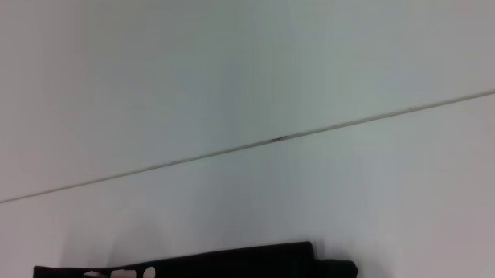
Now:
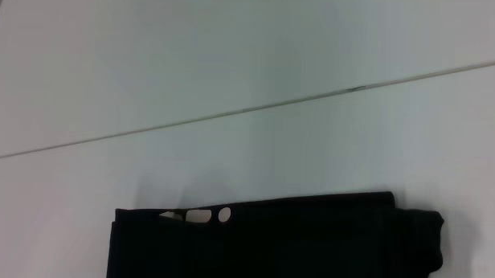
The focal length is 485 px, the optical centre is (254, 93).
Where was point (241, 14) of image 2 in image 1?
[176, 65]
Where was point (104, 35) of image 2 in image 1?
[42, 87]
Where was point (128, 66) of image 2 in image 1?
[63, 118]
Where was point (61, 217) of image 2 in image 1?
out of view
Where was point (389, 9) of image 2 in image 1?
[311, 61]
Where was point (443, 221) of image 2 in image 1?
[357, 270]
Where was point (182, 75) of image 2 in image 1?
[117, 127]
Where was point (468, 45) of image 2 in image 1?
[380, 96]
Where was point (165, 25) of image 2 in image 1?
[103, 77]
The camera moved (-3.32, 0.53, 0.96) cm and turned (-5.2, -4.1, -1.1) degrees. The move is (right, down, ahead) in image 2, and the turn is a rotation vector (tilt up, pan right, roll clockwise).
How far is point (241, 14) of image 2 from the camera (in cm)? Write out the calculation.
Match in image 1: (176, 65)
Lens distortion: small
Corrected for the turn = (176, 65) rotated by (5.2, 4.1, 1.1) degrees = (212, 20)
Disparity in x = 212 - 241 = -29 px
Pixels from centre = 212 - 254 = -42 px
Depth = (focal length * move right - pixels from centre * move ahead) / disparity = (485 * (-3.32) - (-42) * 0.96) / (-29) = (-1610.2 - (-40.32)) / (-29) = -1569.88 / (-29) = 54.1 cm
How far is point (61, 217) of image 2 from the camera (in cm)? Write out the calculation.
Match in image 1: out of view, so can't triangulate
Depth: about 56.0 cm
